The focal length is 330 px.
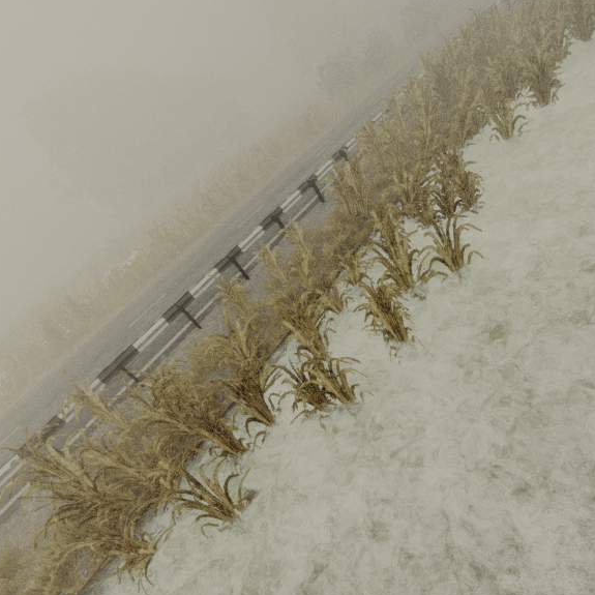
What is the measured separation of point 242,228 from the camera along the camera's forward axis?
13681 millimetres

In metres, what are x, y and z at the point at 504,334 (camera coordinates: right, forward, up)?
(3.13, 5.11, -0.55)

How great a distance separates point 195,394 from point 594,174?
350 inches

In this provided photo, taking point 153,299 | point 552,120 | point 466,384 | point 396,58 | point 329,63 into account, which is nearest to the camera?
point 466,384

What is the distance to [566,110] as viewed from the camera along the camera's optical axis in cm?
910

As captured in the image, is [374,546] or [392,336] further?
[392,336]

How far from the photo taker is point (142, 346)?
8.43 meters

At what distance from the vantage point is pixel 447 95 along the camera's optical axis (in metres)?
11.5

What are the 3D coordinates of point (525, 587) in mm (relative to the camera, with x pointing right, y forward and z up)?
(2066, 3152, -2630)

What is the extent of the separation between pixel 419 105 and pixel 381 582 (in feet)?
40.2

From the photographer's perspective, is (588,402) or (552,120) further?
(552,120)

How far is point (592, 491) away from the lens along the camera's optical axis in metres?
3.38

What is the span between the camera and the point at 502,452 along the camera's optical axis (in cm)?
401

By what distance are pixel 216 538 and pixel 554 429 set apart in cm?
482

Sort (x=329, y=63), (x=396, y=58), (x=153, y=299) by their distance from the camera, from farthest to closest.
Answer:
(x=329, y=63) > (x=396, y=58) > (x=153, y=299)

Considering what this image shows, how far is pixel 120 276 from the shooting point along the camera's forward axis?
17981 mm

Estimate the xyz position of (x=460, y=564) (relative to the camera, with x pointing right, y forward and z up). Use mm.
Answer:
(1650, 3487, -2698)

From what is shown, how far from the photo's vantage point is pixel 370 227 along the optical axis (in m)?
8.64

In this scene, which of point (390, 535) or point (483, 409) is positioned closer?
point (390, 535)

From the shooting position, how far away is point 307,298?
5692mm

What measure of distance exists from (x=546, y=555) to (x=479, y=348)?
257 centimetres
